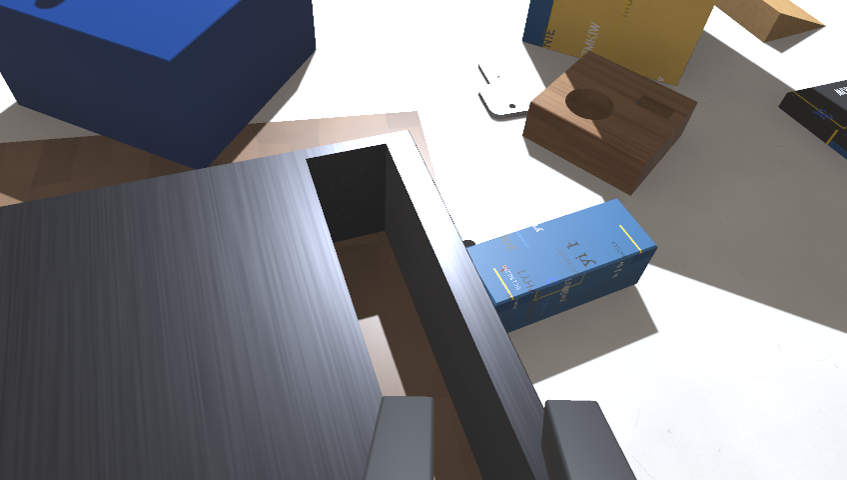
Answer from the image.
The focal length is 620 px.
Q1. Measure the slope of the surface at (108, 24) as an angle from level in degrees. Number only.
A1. 0

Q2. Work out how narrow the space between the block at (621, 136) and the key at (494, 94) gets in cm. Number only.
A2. 0.6

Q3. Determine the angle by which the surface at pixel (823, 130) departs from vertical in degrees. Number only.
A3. 0

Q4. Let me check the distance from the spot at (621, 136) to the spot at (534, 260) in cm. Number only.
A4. 9.8

